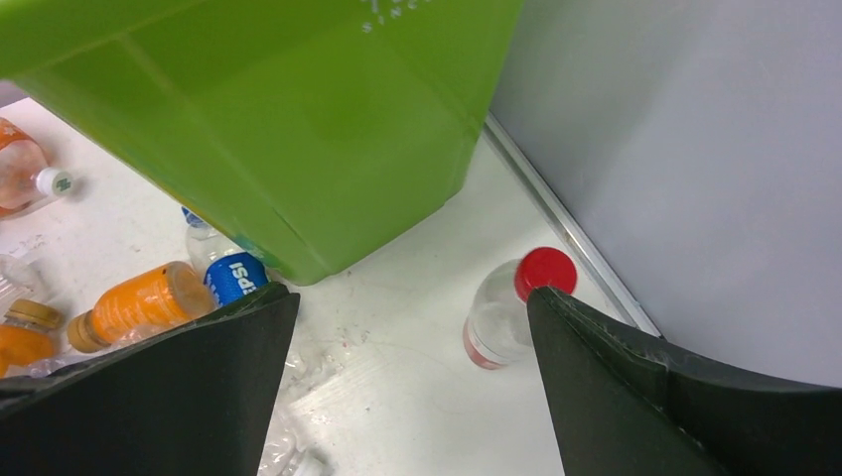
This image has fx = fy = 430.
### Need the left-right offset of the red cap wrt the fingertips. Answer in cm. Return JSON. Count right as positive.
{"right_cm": 7.1}

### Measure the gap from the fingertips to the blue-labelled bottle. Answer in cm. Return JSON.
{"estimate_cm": 31.1}

